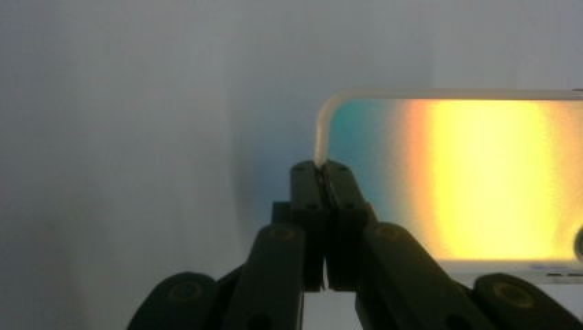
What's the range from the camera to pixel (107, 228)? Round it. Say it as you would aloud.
five inches
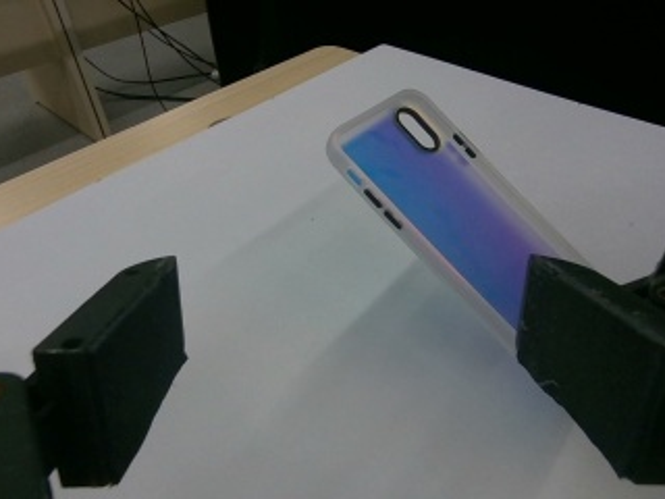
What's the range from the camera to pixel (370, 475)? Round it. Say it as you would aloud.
eight inches
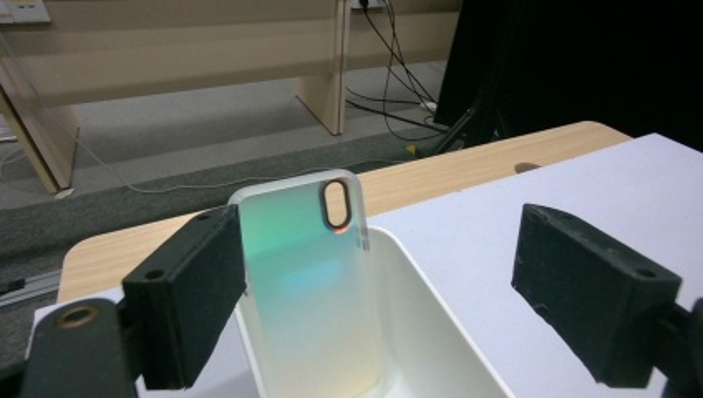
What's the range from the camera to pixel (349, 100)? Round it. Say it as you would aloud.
eighty-six inches
